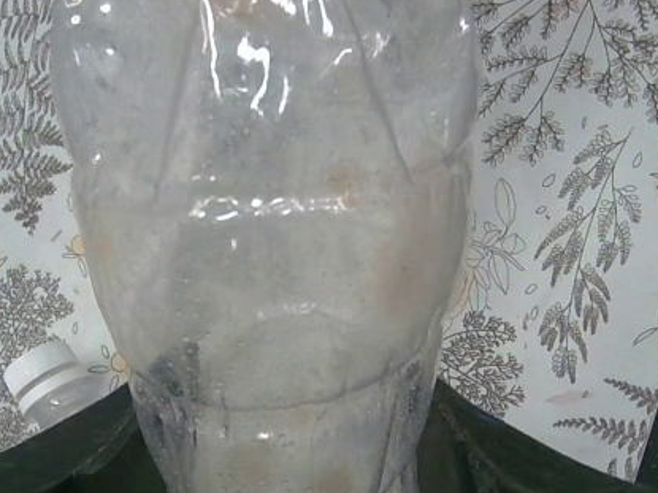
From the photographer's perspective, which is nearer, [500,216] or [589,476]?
[589,476]

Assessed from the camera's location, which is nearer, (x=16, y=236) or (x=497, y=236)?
(x=497, y=236)

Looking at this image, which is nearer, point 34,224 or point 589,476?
point 589,476

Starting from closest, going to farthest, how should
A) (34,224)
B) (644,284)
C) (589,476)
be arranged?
(589,476)
(644,284)
(34,224)

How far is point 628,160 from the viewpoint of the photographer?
0.271m

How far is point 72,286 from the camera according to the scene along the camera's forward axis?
29.7 cm

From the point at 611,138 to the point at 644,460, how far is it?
0.444ft

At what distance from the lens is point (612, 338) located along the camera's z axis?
26.1 cm

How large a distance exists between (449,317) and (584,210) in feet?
0.240

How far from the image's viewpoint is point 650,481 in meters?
0.256

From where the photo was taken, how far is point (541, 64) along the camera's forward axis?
0.282 m

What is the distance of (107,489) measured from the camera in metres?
0.085

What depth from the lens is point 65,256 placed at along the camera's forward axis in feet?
0.982

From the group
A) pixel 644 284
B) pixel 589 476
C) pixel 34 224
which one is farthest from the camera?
pixel 34 224

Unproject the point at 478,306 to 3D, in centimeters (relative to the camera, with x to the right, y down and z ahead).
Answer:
(6.4, 2.6, 27.0)

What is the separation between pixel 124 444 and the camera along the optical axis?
92 millimetres

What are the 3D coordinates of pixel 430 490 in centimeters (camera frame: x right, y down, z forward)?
(1.8, 4.4, 11.1)

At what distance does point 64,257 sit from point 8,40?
0.392ft

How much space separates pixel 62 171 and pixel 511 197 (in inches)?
8.44

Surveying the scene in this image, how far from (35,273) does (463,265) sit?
205mm

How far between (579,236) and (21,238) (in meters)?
0.262

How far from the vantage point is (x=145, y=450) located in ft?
0.341

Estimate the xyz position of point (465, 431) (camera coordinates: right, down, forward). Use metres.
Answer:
(0.021, 0.028, 0.094)
